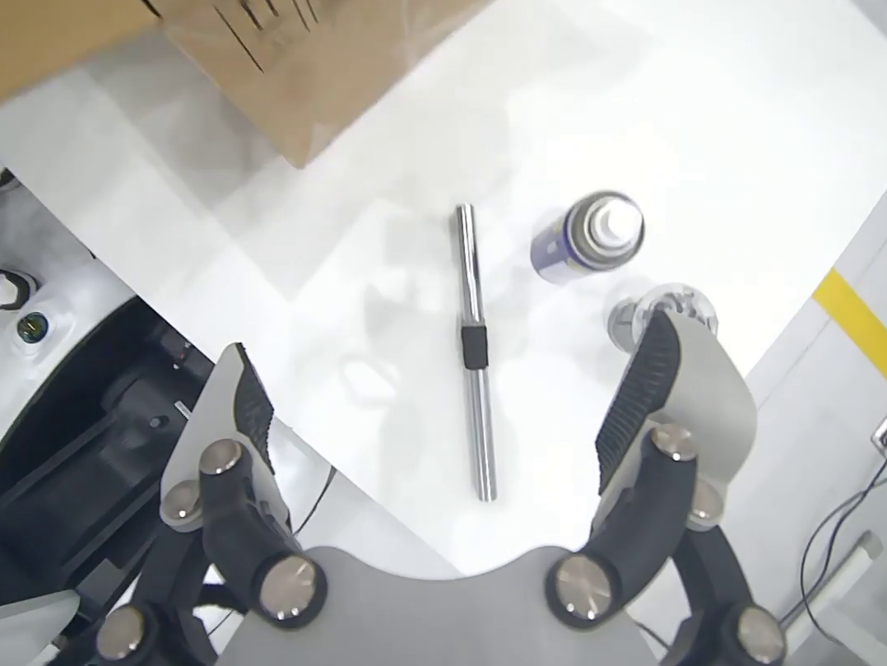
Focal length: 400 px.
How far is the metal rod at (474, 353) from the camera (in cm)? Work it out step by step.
True size ≈ 22.5 cm
Endpoints: (465, 204), (484, 500)
Apparent size = √((484 − 465)² + (500 − 204)²) = 297 px
Distance from the camera = focal length × true size ÷ apparent size = 400 × 22.5 ÷ 297 = 30.3 cm
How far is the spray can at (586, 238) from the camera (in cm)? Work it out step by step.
True size ≈ 4.1 cm
Endpoints: (571, 207), (603, 271)
Apparent size = √((603 − 571)² + (271 − 207)²) = 72 px
Distance from the camera = focal length × true size ÷ apparent size = 400 × 4.1 ÷ 72 = 22.8 cm
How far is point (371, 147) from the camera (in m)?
0.312
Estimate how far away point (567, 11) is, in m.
0.315
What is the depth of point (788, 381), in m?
0.917
